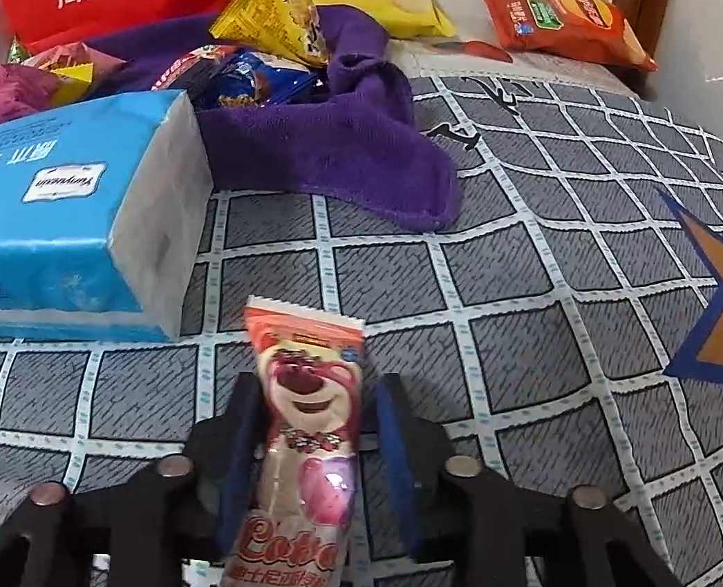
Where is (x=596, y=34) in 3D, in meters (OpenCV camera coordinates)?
(0.250, -0.258, 0.330)

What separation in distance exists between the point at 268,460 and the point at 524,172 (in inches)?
6.81

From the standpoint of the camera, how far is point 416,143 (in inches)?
6.64

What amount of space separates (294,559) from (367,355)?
2.68 inches

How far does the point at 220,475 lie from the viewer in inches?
2.88

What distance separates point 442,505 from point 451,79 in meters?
0.257

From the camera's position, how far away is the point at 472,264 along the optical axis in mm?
161

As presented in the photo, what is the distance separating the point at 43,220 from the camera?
92 millimetres

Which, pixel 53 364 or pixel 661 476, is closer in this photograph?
pixel 661 476

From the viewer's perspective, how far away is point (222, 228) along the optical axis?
0.168 meters

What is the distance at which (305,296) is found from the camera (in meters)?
0.150

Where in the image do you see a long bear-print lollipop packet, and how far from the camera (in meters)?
[304,465], 0.097 meters

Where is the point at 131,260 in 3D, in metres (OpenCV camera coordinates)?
(-0.061, -0.008, 0.102)

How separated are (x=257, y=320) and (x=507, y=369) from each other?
81 mm

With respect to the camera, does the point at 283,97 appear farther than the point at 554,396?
Yes

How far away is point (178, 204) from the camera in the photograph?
13.8 cm

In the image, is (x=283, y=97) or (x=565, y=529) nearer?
(x=565, y=529)

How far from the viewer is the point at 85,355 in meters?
0.128
